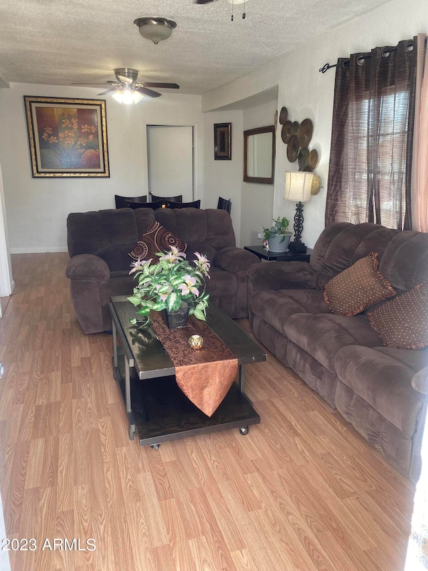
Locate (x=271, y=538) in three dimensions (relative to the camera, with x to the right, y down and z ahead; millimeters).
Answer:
(222, 983, 1726)

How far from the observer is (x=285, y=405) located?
2.68 metres

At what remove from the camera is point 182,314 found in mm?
2516

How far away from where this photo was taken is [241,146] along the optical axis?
7008 millimetres

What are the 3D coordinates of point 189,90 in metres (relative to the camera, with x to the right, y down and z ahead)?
(-0.37, -2.99, 6.79)

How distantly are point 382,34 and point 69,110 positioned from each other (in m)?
4.94

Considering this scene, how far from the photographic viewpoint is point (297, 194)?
13.2 ft

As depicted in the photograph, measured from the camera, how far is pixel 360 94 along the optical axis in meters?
3.41

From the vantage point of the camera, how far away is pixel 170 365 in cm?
215

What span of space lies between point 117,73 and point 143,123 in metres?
2.12

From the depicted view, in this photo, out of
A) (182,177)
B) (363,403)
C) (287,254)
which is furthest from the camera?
(182,177)

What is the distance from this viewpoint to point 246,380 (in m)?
2.99

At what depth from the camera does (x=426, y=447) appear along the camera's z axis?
0.79 metres

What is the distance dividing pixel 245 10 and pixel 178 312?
239 cm

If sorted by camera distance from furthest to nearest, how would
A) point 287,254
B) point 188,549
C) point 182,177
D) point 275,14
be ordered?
point 182,177, point 287,254, point 275,14, point 188,549

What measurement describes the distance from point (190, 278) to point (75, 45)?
3.22 meters

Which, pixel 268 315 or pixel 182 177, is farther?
pixel 182 177

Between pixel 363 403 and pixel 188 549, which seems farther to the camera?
pixel 363 403

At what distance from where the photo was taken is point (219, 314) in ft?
9.37

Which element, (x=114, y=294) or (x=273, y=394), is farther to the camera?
(x=114, y=294)

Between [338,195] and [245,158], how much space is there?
3.41 m

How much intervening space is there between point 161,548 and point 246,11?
137 inches

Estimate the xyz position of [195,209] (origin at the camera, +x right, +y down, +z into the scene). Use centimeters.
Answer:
(-19, -77, 455)
